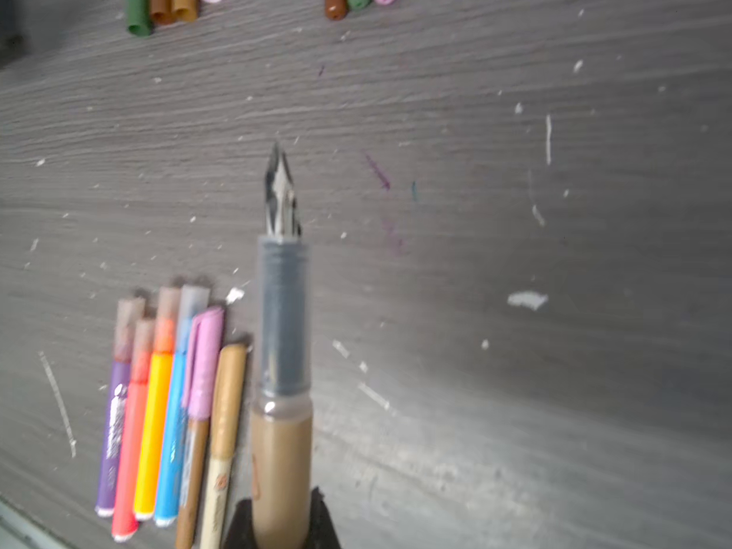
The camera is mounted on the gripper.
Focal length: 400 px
* **which nearer point (694, 467) or point (194, 388):** point (694, 467)
* **point (528, 10) ↔ point (194, 388) distance:** 216mm
* **camera-to-point (528, 10) distance:** 171mm
* **point (694, 467) to point (476, 313) straight line:** 81mm
* **viewer distance to point (476, 313):** 175mm
